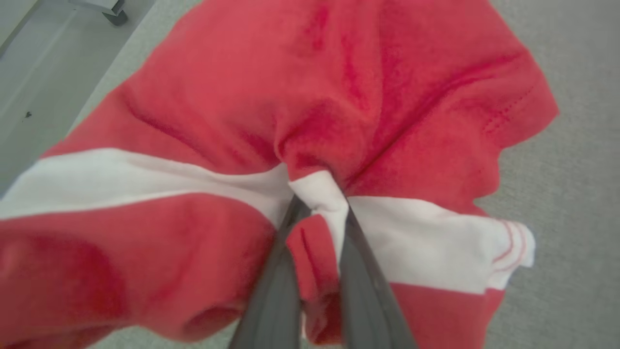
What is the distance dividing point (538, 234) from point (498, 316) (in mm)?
41

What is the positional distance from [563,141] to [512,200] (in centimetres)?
4.6

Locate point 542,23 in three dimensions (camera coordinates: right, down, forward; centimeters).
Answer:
(13.9, -9.7, 13.1)

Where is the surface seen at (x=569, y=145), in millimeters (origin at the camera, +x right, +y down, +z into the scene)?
(130, -20, 112)

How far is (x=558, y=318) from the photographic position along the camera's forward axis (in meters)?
0.096

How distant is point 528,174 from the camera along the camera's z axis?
0.108 meters

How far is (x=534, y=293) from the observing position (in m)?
0.098

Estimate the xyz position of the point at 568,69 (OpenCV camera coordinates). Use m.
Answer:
(0.146, -0.066, 0.123)

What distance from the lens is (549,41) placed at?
0.128 meters

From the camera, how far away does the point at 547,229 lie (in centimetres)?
10.3

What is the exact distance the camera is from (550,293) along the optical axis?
0.321ft

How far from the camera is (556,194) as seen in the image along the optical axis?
10.6 centimetres

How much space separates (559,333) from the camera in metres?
0.095

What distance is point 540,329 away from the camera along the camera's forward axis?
0.313 feet

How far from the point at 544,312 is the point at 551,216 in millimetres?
43
